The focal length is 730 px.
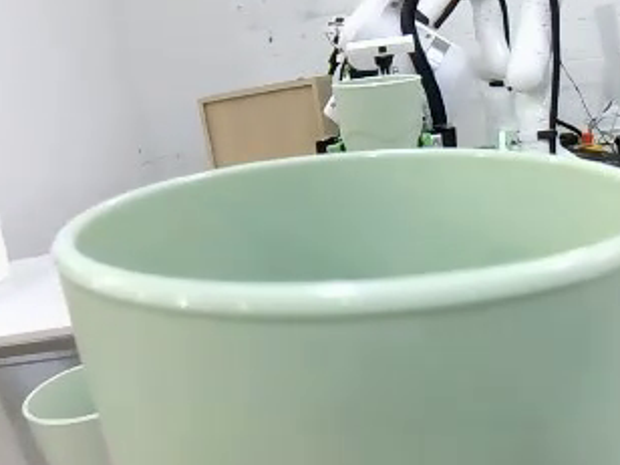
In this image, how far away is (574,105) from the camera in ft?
9.810

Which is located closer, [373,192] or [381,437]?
[381,437]

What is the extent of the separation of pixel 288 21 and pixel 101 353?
3.638 metres

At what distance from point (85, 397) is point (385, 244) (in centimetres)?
35.9

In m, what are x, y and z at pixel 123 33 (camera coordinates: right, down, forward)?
(-0.941, -1.016, 3.538)

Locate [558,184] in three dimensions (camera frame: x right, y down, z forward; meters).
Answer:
(0.039, -0.008, 0.109)

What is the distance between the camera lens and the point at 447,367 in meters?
0.062

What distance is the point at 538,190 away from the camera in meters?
0.113

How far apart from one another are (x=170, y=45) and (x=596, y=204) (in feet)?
11.994

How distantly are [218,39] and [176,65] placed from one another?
24.8 cm

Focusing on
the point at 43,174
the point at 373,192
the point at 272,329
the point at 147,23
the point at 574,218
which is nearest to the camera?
the point at 272,329

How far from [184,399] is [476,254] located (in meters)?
0.070

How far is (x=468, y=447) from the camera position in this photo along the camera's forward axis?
0.212ft

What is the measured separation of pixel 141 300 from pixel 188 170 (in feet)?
12.053

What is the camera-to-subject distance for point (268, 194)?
12.7cm

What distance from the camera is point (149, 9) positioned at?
3.511 m

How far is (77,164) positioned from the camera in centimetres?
280.0

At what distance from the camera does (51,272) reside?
1556 millimetres

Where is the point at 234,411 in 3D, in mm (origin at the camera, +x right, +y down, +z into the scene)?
(-7, 16, 66)

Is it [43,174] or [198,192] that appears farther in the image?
[43,174]

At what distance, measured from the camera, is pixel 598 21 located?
9.791ft

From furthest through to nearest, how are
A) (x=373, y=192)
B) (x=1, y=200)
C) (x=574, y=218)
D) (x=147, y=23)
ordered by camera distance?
1. (x=147, y=23)
2. (x=1, y=200)
3. (x=373, y=192)
4. (x=574, y=218)

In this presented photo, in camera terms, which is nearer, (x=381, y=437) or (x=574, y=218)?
(x=381, y=437)
